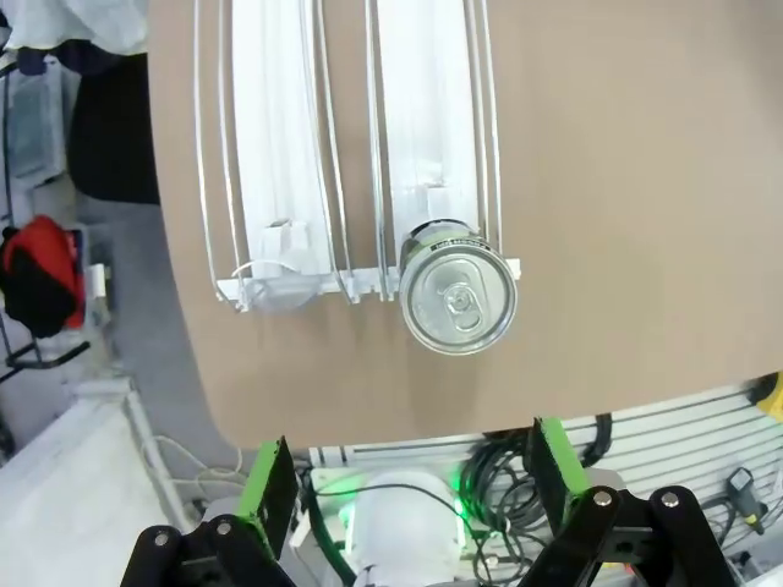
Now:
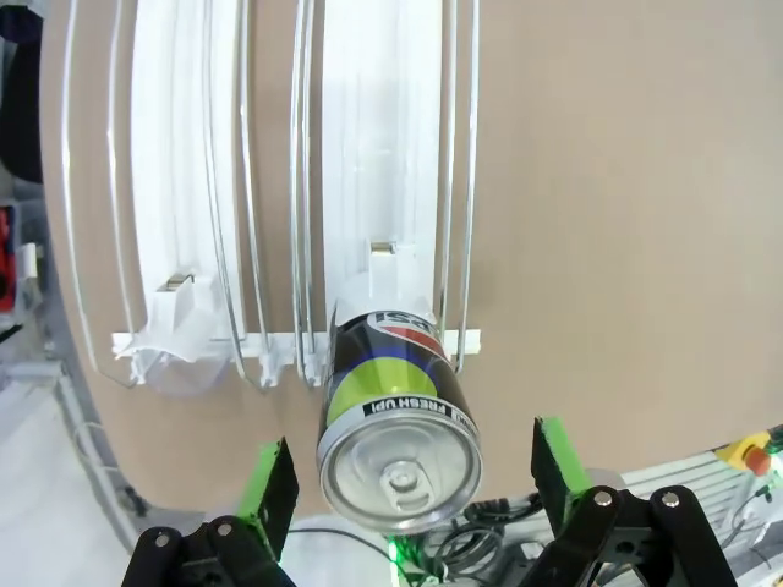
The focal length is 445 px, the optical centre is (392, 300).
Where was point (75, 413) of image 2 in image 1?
[143, 428]
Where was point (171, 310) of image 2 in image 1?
[278, 240]
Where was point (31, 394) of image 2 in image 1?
[98, 410]
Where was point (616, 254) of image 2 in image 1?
[623, 192]
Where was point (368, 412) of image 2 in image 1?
[434, 249]
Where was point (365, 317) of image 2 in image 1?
[427, 224]
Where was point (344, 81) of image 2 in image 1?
[398, 72]
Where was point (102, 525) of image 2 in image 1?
hidden
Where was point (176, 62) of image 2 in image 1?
[270, 65]
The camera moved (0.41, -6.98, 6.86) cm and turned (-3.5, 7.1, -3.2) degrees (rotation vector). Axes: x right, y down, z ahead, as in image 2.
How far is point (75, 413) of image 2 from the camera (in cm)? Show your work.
Same point in image 1: (143, 428)
Lens distortion: too large to triangulate
Depth ≈ 124.8 cm
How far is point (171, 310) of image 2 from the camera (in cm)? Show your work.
Same point in image 1: (278, 240)
Lens distortion: too large to triangulate
Depth ≈ 21.3 cm
